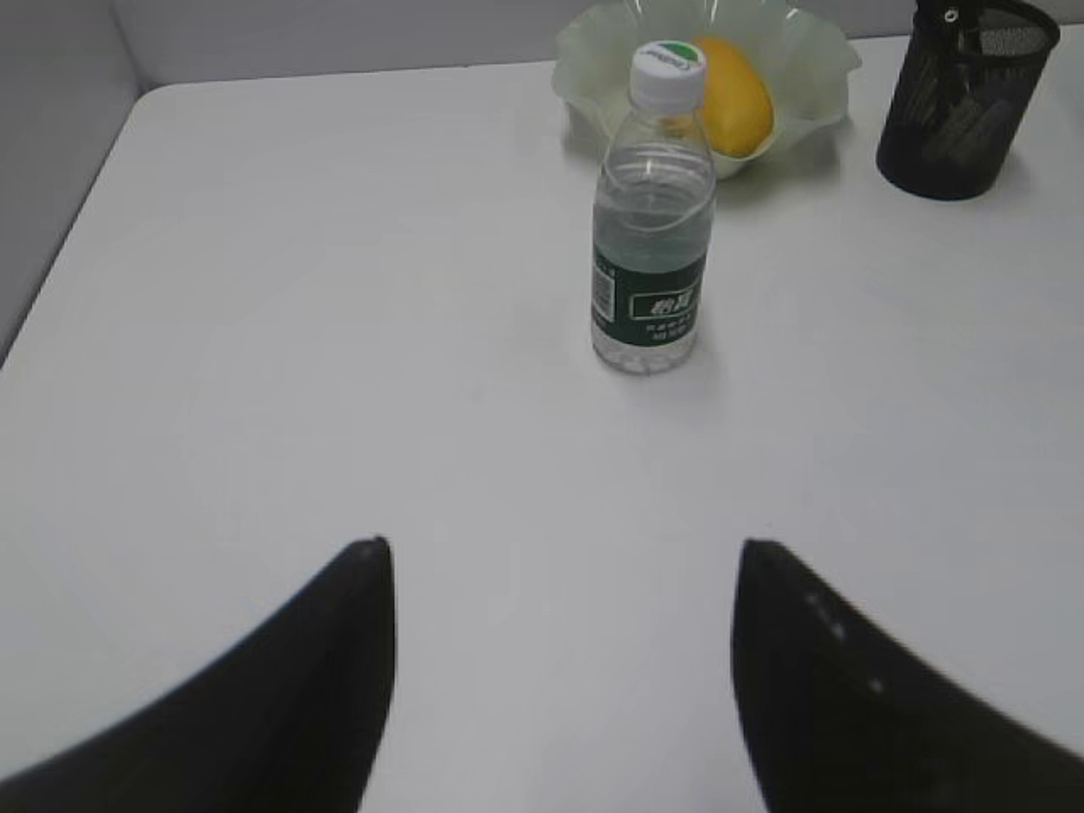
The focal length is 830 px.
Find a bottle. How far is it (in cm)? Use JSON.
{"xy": [656, 178], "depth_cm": 37.5}
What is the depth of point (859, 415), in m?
0.436
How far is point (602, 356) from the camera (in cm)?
46.3
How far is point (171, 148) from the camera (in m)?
0.615
